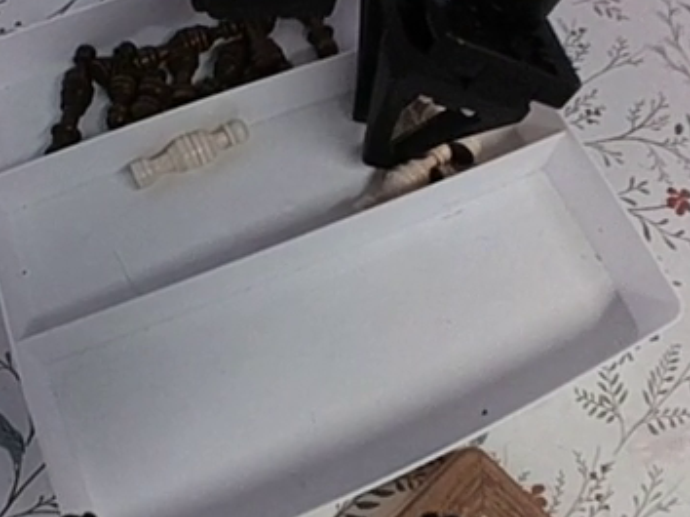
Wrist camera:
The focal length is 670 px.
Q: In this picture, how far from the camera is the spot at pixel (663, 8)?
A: Approx. 15.6 in.
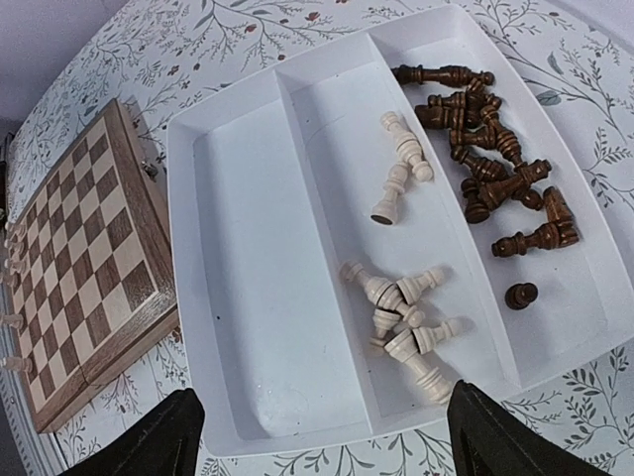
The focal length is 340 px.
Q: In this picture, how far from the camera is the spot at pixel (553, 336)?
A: Approx. 6.4 in.
